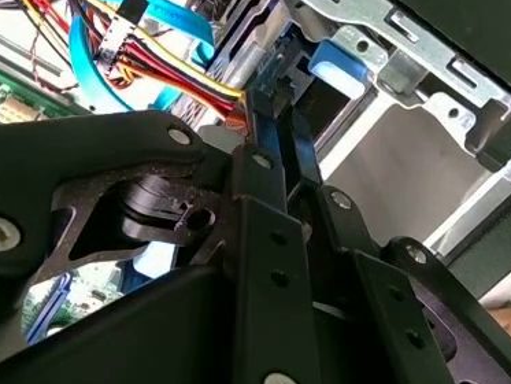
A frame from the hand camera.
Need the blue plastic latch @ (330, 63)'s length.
17 mm
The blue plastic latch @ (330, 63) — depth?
147 mm
